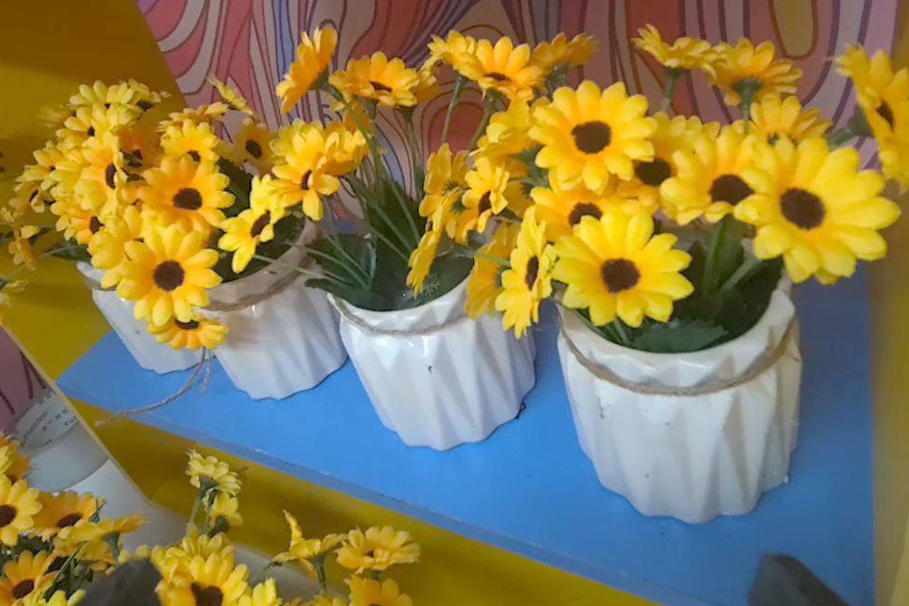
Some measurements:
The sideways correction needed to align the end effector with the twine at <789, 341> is 11.5 cm to the right.
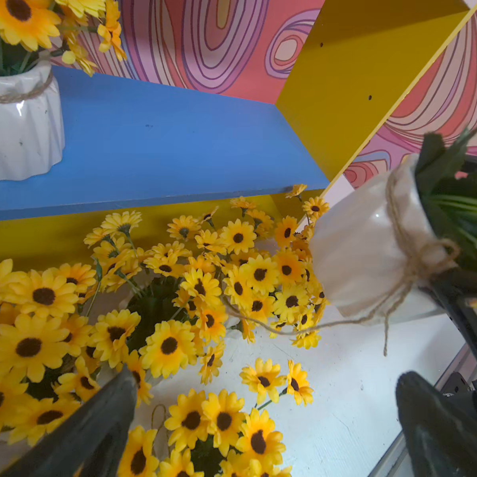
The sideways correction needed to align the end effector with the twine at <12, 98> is 17.1 cm to the left.
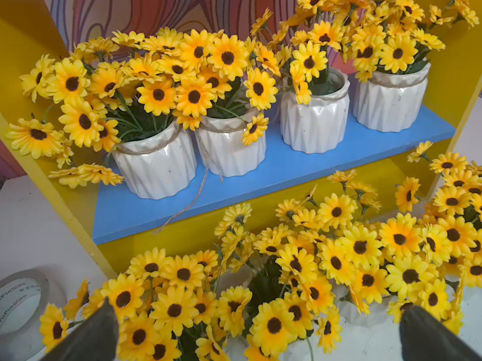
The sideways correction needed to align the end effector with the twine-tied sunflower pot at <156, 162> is 10.9 cm to the left.
